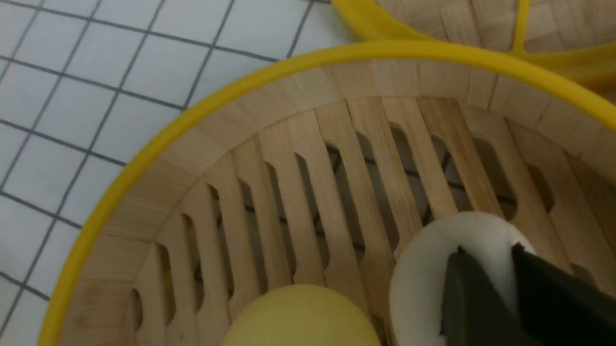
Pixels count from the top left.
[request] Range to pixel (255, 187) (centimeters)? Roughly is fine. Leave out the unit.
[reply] 19
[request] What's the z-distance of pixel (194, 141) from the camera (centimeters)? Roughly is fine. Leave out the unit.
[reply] 18
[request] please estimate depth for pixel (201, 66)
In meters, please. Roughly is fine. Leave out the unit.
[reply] 0.25
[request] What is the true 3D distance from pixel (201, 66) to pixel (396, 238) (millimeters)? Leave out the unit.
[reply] 155
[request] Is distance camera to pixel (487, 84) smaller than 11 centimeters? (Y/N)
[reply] N
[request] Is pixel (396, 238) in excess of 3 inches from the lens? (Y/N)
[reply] Y
